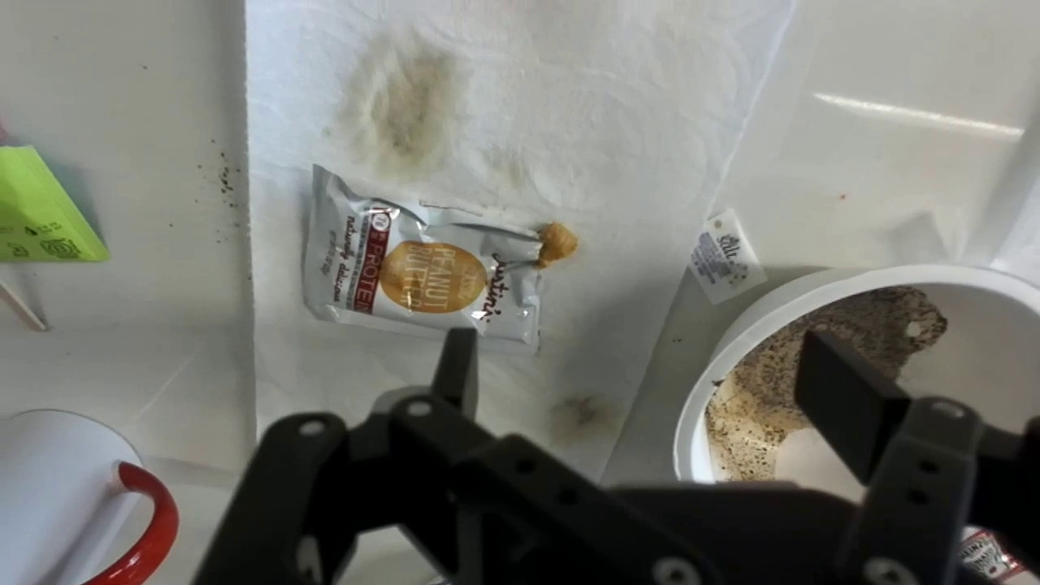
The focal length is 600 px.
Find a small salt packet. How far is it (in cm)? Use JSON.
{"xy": [725, 259], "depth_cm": 25.4}
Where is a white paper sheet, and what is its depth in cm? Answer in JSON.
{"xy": [601, 122], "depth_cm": 22.6}
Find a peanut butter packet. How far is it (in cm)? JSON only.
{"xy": [431, 279], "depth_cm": 25.3}
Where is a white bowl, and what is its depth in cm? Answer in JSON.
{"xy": [983, 350], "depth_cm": 24.7}
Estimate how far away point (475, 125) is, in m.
0.226
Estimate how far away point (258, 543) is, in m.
0.083
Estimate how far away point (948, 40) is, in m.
0.210
